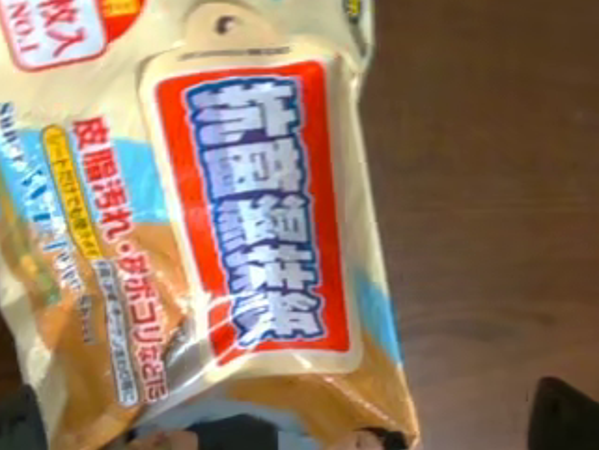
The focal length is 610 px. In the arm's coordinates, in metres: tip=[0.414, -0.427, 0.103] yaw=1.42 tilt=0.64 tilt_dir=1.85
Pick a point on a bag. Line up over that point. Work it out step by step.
Bag: at (142, 2)
Where the gripper would land: (124, 279)
Gap right in the picture ~ 0.006 m
Gap up in the picture ~ 0.069 m
Picture right, in the arm's axes = (cos(yaw), sin(yaw)) = (cos(1.42), sin(1.42)) = (0.150, 0.989)
Picture up, in the arm's axes = (-sin(yaw), cos(yaw)) = (-0.989, 0.150)
Move = gap right * picture right + gap up * picture up = 0.006 * (0.150, 0.989) + 0.069 * (-0.989, 0.150) = (-0.067, 0.016) m
Target = tip + move = (0.414, -0.427) + (-0.067, 0.016) = (0.347, -0.411) m
Distance to move = sqrt((-0.067)**2 + 0.016**2) = 0.069 m
Already lined up (within 0.02 m)? 0.069 >= 0.02, so no
